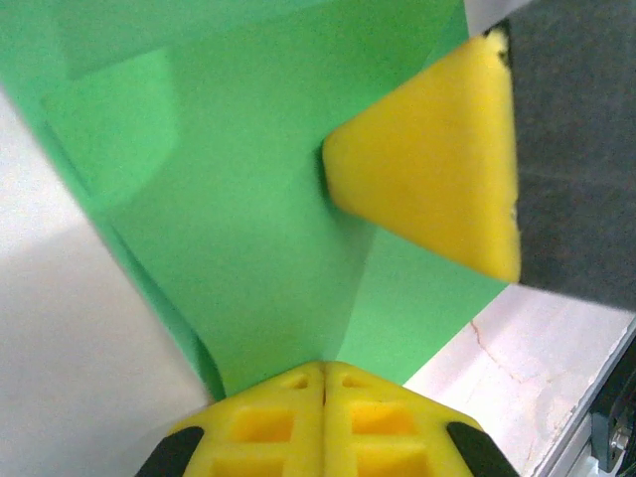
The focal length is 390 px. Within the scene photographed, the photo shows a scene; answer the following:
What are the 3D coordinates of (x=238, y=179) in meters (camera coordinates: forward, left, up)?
(0.072, 0.015, 0.011)

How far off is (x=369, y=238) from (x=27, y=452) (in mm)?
75

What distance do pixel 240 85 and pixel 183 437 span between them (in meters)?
0.06

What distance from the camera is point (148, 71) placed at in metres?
0.06

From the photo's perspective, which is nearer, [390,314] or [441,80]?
[441,80]

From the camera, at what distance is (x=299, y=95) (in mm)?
76

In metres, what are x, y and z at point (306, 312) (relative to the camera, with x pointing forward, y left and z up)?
(0.088, 0.003, -0.017)

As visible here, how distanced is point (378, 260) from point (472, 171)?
0.05m

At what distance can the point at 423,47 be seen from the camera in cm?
9.3

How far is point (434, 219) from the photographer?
0.06m

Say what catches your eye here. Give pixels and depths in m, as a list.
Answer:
- sheet [239,199]: 0.073 m

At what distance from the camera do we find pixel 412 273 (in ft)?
0.35

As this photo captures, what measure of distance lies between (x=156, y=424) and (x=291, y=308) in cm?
3.4

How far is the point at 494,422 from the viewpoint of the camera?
0.525 ft

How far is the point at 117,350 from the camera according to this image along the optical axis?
66 mm

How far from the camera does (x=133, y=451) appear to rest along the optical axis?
7.1cm

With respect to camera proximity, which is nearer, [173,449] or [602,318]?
[173,449]

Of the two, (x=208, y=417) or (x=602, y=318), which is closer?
(x=208, y=417)
